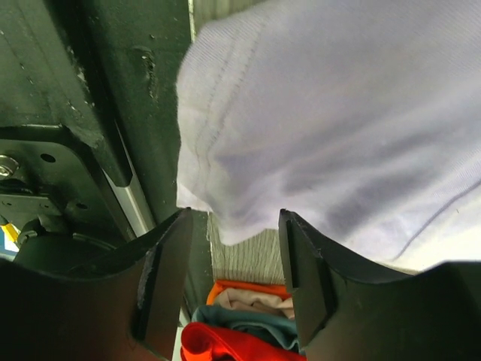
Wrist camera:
In 3D, how far are the fingertips from the cloth at (x=331, y=112)? I need it in meters. Reply in plain English. The cloth at (x=331, y=112) is 0.068 metres away.
